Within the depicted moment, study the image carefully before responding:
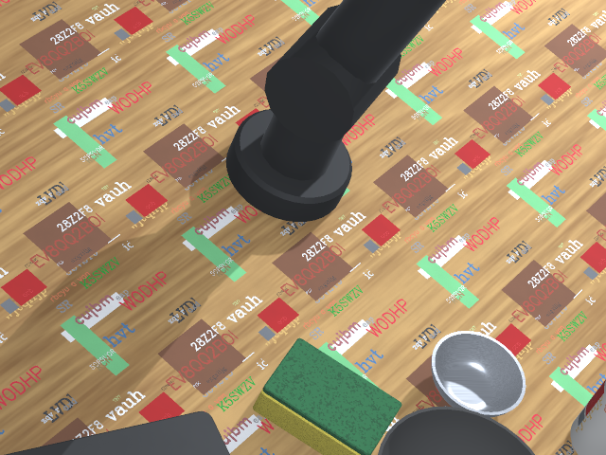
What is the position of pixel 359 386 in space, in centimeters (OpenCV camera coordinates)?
(4.8, 13.5, 163.6)

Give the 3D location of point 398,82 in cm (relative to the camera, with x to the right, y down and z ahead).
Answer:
(9.6, -14.6, 194.5)

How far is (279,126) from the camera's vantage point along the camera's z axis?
173.6cm

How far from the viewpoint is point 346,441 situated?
1596 mm

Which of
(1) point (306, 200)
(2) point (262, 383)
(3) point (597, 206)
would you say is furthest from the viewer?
(3) point (597, 206)

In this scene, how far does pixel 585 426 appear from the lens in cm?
169.0

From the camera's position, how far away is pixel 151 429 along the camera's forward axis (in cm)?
156.8

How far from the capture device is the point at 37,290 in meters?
1.64

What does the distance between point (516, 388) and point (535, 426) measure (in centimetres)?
4.0

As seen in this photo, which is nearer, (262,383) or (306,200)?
(262,383)

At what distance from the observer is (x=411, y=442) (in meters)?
1.63

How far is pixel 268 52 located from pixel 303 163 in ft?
0.67

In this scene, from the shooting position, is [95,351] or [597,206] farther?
[597,206]

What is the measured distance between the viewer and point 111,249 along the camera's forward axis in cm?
168.9

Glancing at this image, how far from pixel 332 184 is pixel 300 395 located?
247 millimetres

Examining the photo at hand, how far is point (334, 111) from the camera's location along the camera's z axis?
5.470ft

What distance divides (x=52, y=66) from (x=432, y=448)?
20.07 inches
